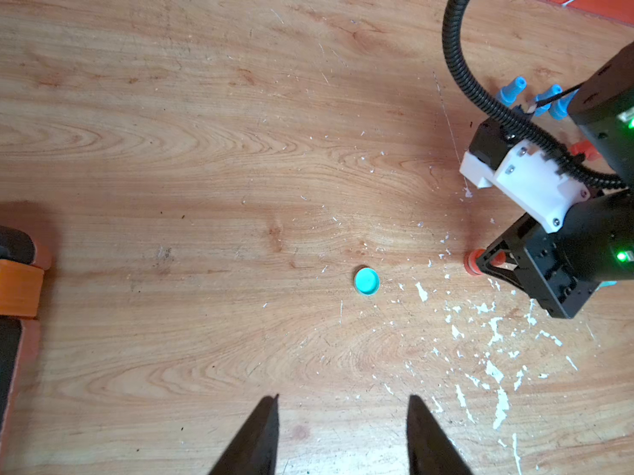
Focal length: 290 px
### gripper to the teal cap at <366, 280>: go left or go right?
Right

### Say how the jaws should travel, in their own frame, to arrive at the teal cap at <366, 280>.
2.9 cm right, 7.4 cm down, 18.8 cm forward

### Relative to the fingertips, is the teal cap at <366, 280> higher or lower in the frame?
Higher

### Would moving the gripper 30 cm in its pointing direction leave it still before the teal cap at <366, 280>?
Nope

